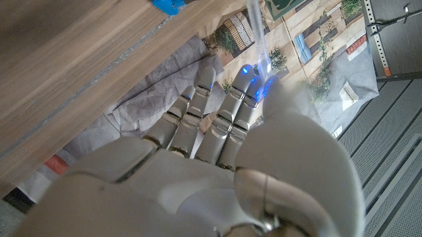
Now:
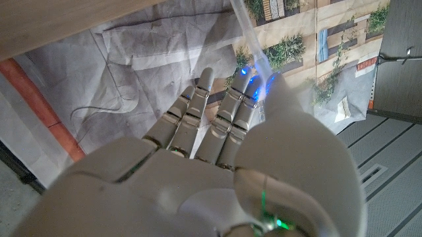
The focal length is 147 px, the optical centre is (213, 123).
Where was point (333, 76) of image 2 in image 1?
[324, 69]
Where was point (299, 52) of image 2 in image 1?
[281, 62]
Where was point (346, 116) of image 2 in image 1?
[354, 101]
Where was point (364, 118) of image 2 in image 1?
[377, 94]
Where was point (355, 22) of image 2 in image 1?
[329, 15]
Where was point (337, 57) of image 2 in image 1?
[322, 51]
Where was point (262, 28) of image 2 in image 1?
[240, 57]
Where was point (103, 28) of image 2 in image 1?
[112, 108]
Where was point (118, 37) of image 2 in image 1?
[124, 110]
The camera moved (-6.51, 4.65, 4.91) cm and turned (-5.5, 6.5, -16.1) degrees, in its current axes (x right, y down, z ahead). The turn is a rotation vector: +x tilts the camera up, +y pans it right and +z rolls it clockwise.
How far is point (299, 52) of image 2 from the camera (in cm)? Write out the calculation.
In image 1: (281, 62)
Lens distortion: small, but non-square pixels can throw off triangulation
Depth by eye ~ 61.7 cm
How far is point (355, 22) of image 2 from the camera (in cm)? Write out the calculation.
In image 1: (329, 15)
Lens distortion: small, but non-square pixels can throw off triangulation
Depth by eye ~ 69.0 cm
